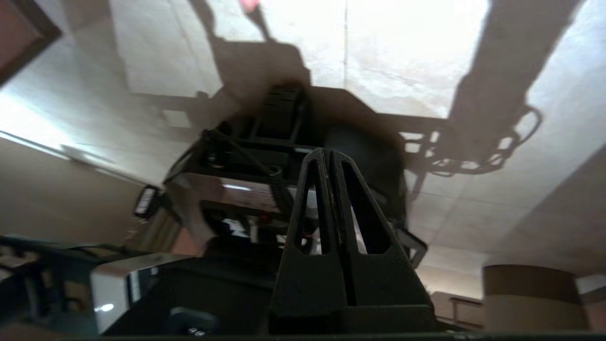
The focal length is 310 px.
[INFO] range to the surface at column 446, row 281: 1.33 meters.
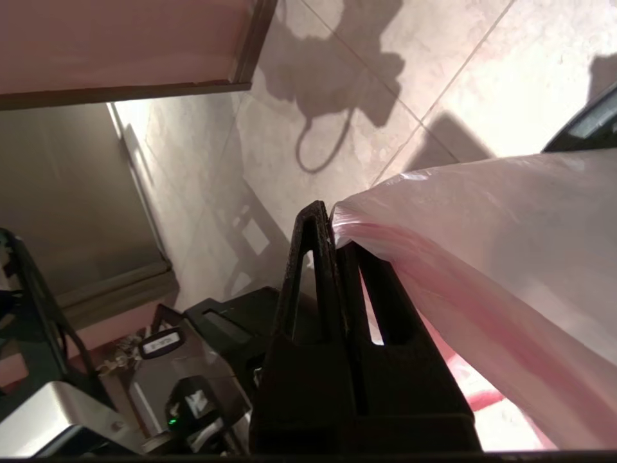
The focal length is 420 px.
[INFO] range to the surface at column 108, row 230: 1.17 meters.
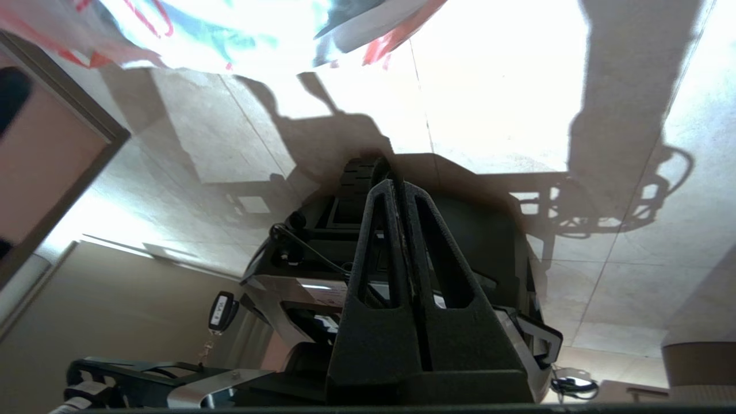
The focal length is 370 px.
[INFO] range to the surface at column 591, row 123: 0.50 meters.
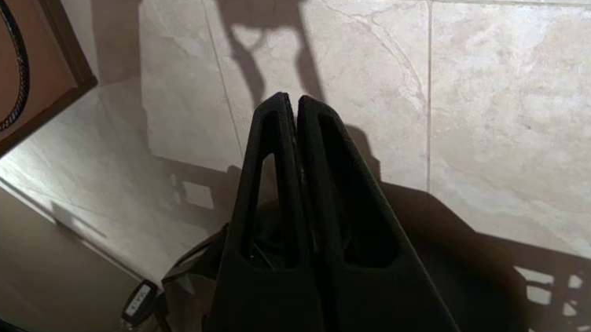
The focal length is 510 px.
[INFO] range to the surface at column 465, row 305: 0.67 meters.
